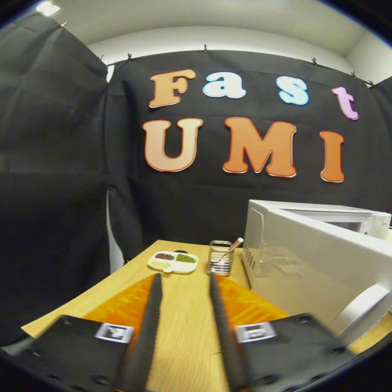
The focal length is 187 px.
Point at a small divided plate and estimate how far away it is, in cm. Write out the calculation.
Location: (173, 262)
Edges: (147, 260), (197, 263)
Size in the image = sqrt((197 - 147)^2 + (263 - 260)^2) = 50 px
Real size ≈ 16.3 cm
Depth = focal length * real size / size in the image = 187 * 16.3 / 50 = 61.0 cm
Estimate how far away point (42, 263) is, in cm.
52.4
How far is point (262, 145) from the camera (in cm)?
81.0
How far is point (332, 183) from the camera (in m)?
0.75
